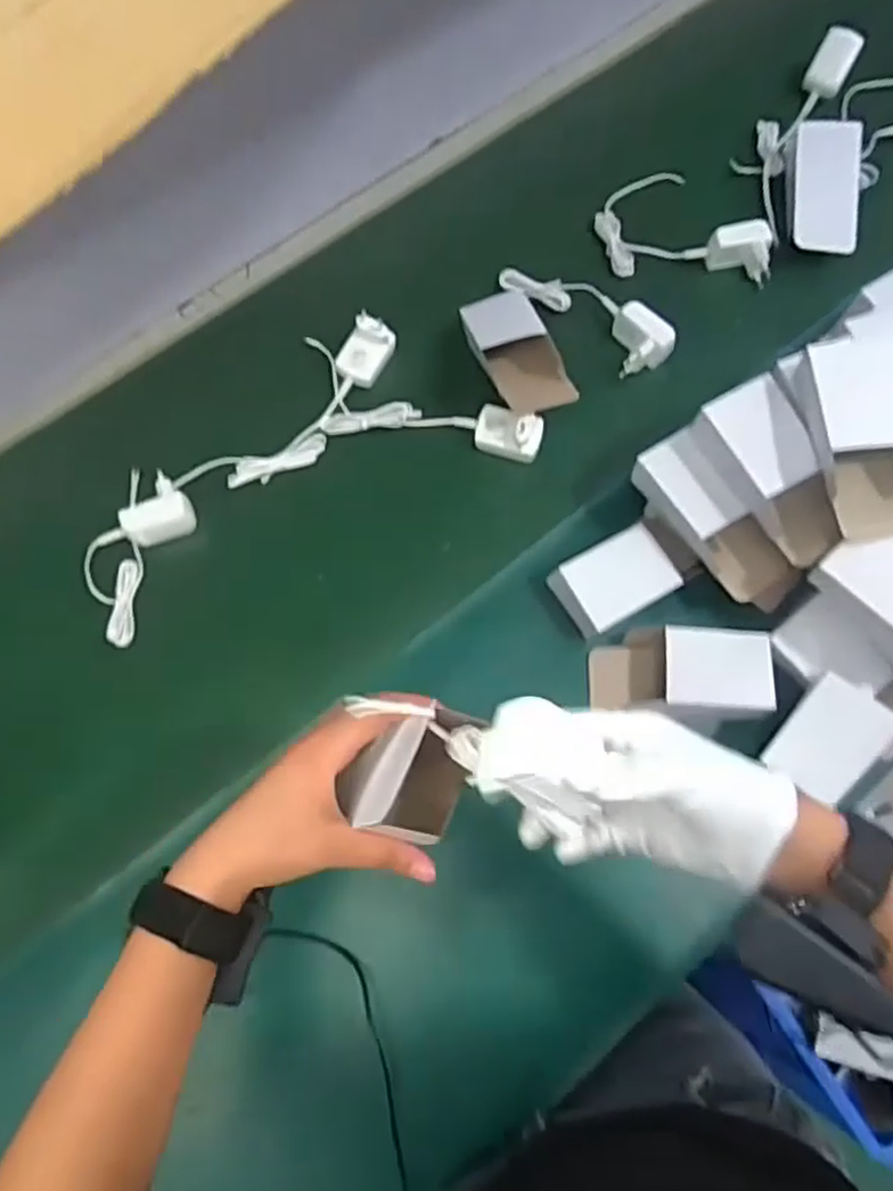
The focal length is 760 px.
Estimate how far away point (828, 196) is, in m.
0.785
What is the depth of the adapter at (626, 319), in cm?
77.7
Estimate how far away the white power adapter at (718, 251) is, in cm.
81.5
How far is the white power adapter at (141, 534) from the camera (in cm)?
69.2
